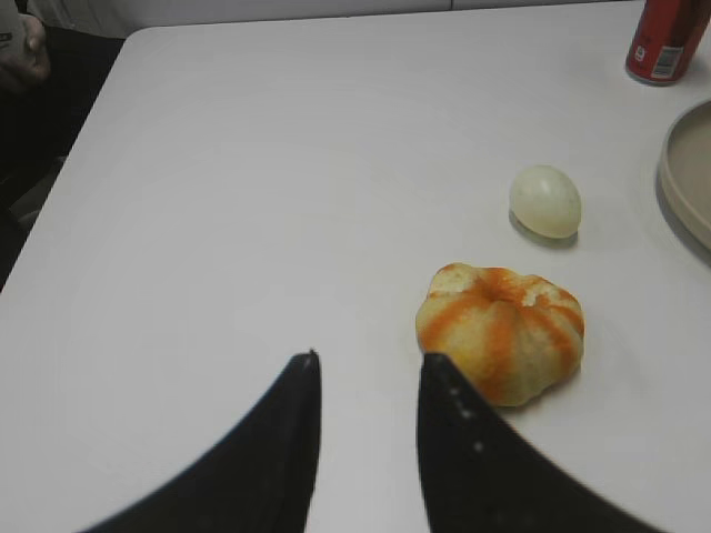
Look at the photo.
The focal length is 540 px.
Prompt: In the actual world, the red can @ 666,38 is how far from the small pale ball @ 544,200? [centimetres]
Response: 22.1 centimetres

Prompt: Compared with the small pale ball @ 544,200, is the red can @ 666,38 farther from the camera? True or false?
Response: True

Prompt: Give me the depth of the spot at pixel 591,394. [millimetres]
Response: 322 millimetres

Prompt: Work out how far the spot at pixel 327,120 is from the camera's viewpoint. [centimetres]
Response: 50.4 centimetres

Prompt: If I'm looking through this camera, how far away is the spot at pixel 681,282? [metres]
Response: 0.364 metres

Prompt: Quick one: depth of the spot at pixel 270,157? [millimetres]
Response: 478 millimetres

